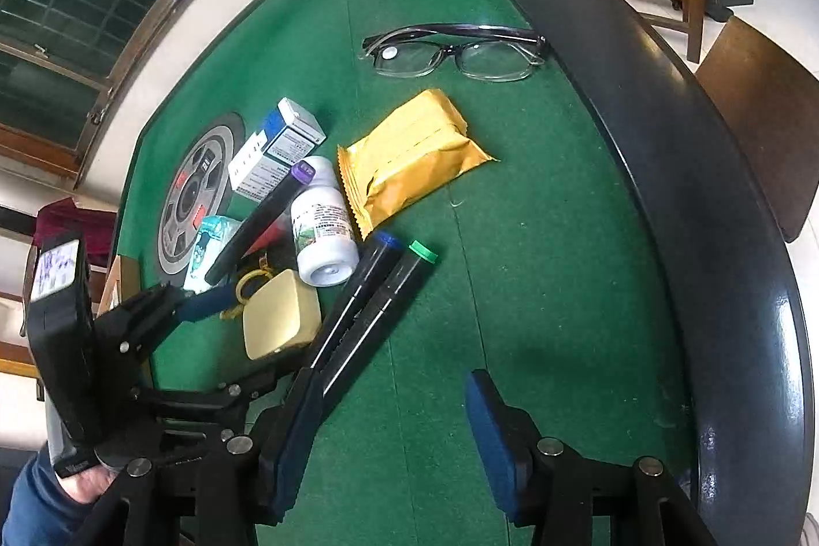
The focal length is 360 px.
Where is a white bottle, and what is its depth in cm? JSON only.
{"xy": [328, 254], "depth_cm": 18.3}
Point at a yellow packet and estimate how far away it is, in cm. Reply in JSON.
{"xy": [421, 147], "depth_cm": 16.6}
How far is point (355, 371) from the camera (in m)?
0.184
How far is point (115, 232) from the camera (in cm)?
60.3
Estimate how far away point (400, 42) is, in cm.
22.4
